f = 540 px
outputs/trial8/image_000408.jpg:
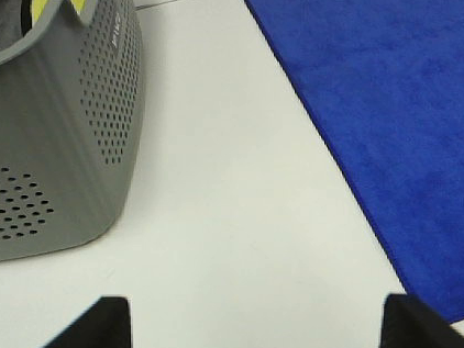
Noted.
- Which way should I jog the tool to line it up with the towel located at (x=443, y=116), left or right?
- Right
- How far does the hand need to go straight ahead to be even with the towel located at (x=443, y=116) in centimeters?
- Roughly 40.1 cm
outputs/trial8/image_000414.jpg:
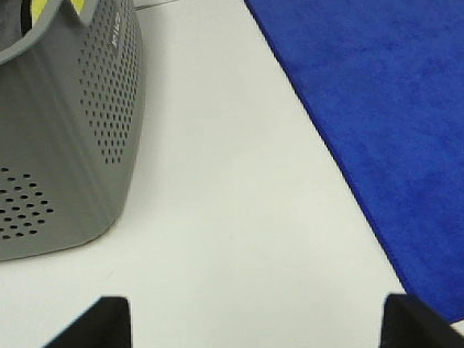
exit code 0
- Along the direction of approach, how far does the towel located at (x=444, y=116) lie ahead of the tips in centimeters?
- Roughly 40.1 cm
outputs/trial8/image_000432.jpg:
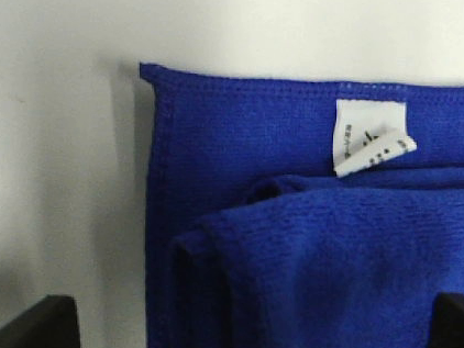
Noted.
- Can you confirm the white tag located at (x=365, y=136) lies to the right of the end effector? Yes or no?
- Yes
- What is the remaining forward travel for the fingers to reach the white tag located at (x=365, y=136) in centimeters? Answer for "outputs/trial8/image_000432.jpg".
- Roughly 6.5 cm
